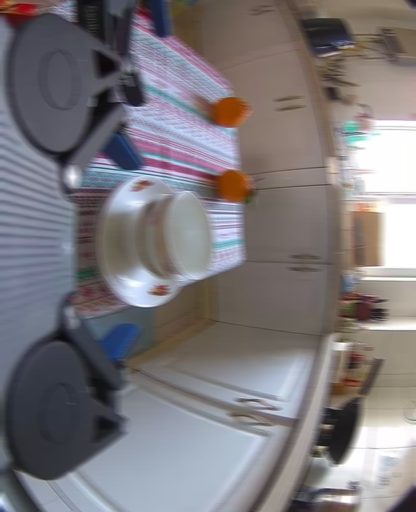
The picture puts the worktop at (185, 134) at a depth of 44 cm.
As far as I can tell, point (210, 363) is 90 cm from the camera.
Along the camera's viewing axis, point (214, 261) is 54 cm out.
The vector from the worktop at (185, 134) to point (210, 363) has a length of 85 cm.
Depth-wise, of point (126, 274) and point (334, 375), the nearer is point (126, 274).
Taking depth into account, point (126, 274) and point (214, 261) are 27 cm apart.
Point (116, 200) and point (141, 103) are 15 cm apart.
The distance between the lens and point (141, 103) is 15 cm.
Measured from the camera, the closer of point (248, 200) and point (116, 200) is point (116, 200).
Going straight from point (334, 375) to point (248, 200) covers 109 cm.
